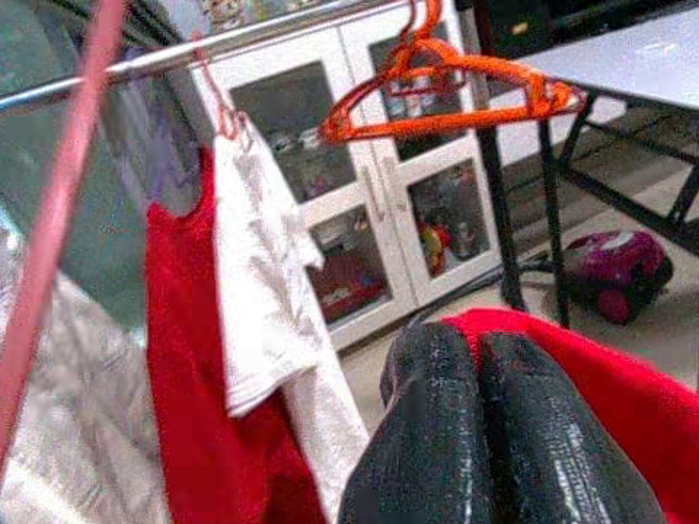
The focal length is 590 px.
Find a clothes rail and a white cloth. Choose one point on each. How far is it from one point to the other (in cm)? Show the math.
Clothes rail: pixel (158, 61), depth ≈ 58.6 cm
White cloth: pixel (274, 332), depth ≈ 60.1 cm
Offset in the image plane ≈ 29.2 cm
Depth offset = 60.1 - 58.6 = 1.5 cm
Straight-line distance = sqrt(offset in the image plane^2 + depth offset^2) = sqrt(29.2^2 + 1.5^2) = 29.2 cm
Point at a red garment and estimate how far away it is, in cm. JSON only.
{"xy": [666, 412], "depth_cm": 11.1}
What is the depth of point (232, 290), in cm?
55.9
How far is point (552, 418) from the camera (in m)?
0.069
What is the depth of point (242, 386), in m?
0.564
